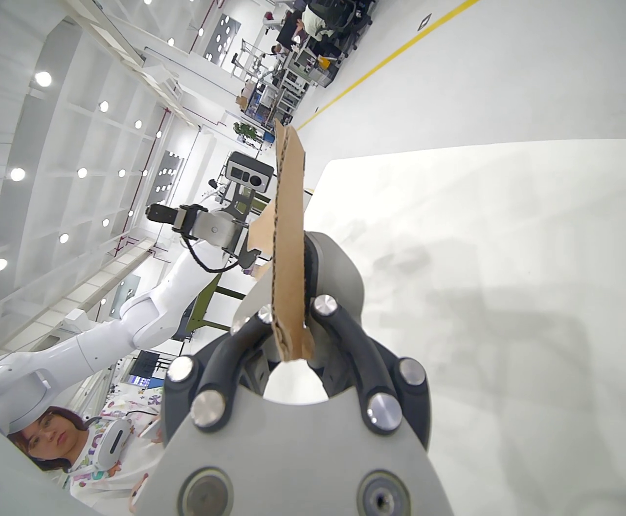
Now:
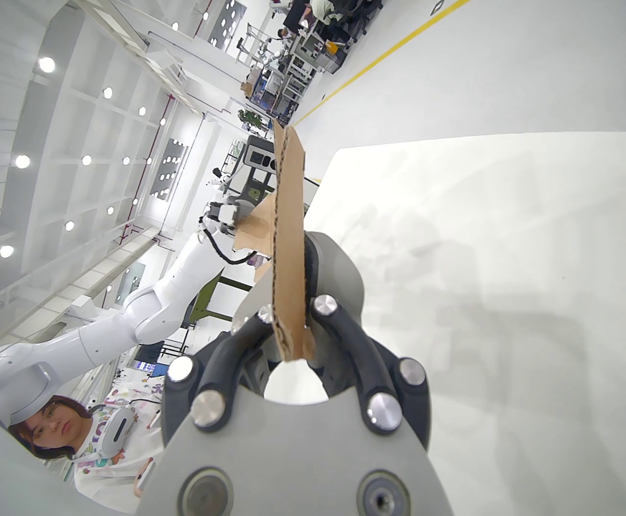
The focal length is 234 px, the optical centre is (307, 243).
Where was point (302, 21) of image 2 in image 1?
[295, 37]
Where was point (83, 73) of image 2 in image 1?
[80, 87]
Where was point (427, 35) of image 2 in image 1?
[415, 50]
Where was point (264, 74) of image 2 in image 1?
[258, 88]
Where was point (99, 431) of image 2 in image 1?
[95, 444]
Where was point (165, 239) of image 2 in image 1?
[160, 250]
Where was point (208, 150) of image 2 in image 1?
[203, 162]
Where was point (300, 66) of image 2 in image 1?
[293, 80]
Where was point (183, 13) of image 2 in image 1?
[178, 29]
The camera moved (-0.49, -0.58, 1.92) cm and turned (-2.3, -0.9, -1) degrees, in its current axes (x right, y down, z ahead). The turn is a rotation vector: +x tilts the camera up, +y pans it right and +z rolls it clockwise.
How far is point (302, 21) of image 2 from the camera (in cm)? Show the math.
Match in image 1: (295, 37)
Lens distortion: too large to triangulate
Depth ≈ 268.5 cm
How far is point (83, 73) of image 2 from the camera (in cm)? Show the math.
Match in image 1: (80, 87)
Lens distortion: too large to triangulate
Depth ≈ 326.4 cm
